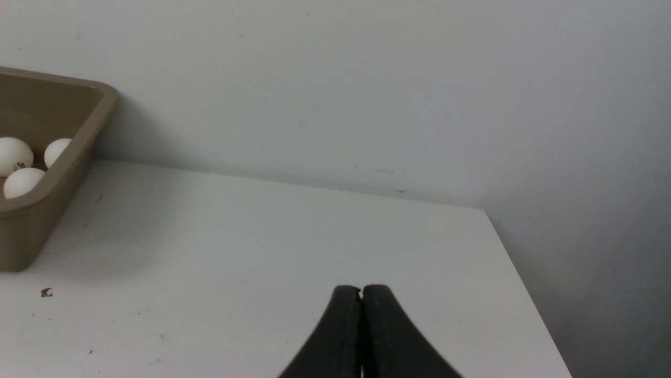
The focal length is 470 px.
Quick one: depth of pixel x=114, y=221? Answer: 46.2 centimetres
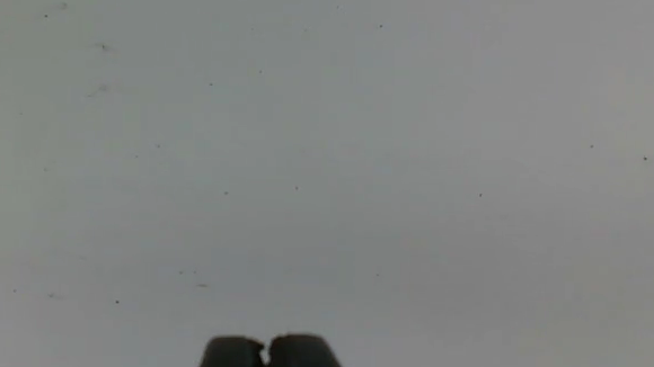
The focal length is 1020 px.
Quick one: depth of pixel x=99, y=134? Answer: 32.0 centimetres
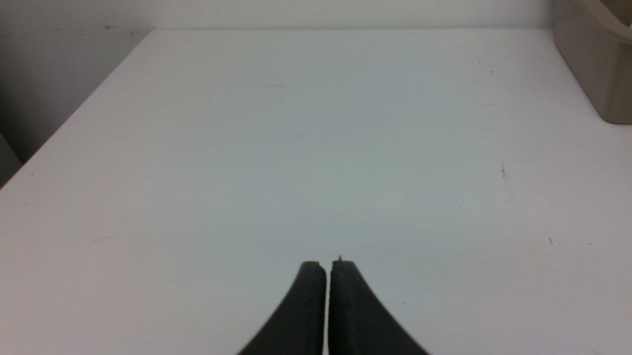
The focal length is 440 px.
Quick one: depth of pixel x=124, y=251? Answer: 30.9 centimetres
